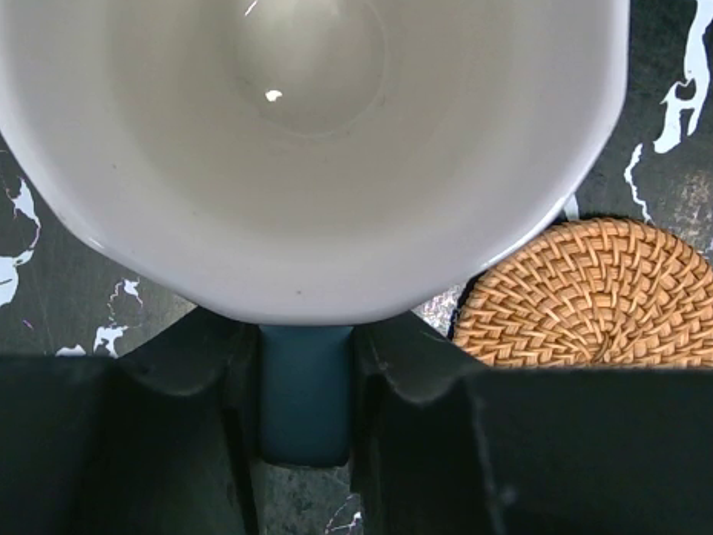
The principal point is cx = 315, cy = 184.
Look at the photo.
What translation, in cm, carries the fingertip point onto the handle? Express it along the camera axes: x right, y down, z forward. (0.0, 1.6, -5.3)
